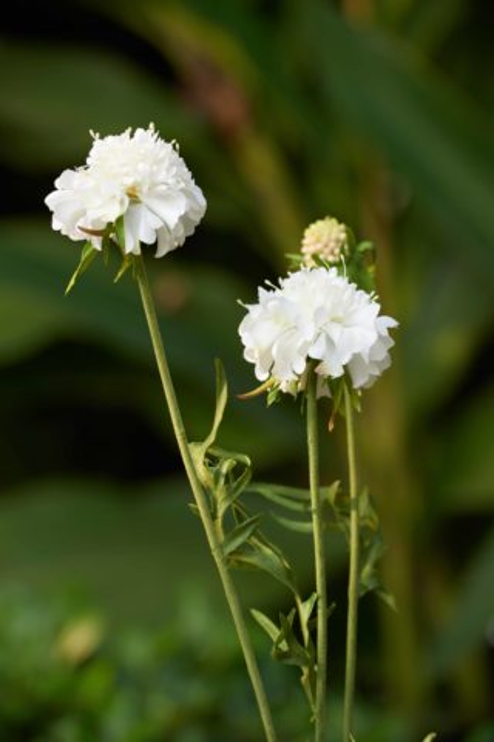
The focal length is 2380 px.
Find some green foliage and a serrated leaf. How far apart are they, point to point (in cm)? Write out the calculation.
Green foliage: pixel (82, 265), depth ≈ 77.2 cm
Serrated leaf: pixel (218, 405), depth ≈ 79.7 cm
Offset across the image ≈ 6.3 cm
Depth offset = 79.7 - 77.2 = 2.5 cm
Straight-line distance = sqrt(offset across the image^2 + depth offset^2) = sqrt(6.3^2 + 2.5^2) = 6.8 cm
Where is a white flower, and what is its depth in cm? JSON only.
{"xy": [130, 194], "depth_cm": 76.6}
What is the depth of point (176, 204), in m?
0.762
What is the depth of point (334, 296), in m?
0.767
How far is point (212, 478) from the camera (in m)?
0.792
